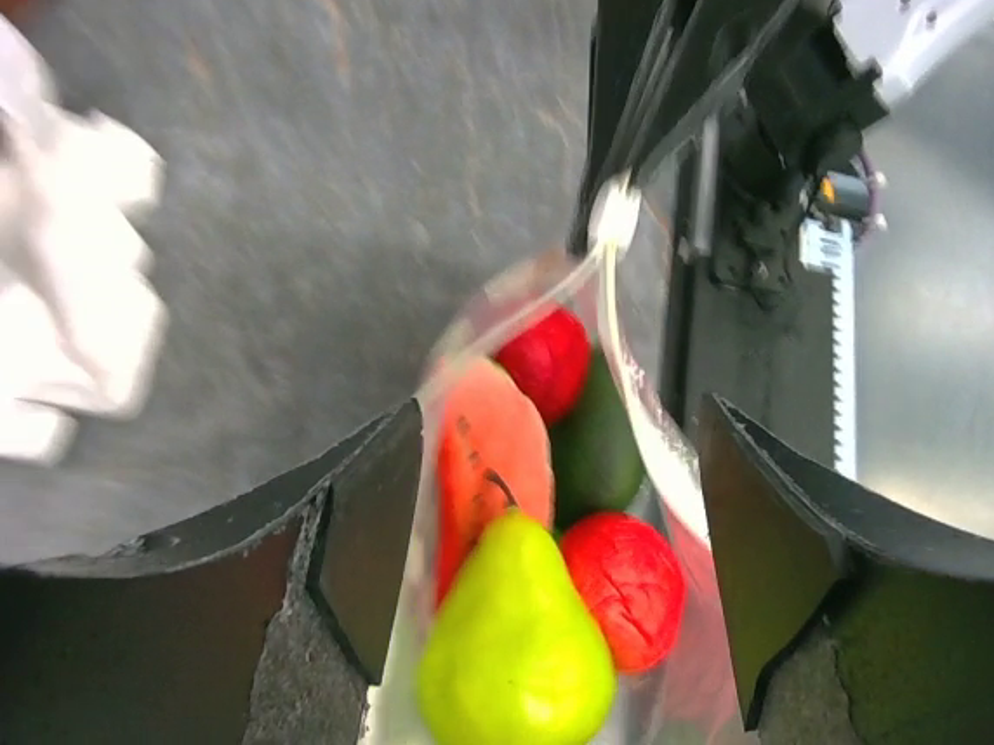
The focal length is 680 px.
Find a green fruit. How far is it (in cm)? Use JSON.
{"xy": [515, 667], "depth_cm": 23.2}
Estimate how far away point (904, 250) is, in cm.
55.5
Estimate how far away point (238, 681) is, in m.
0.067
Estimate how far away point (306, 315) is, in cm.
44.5
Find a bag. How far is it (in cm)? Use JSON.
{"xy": [685, 700], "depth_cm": 39.9}
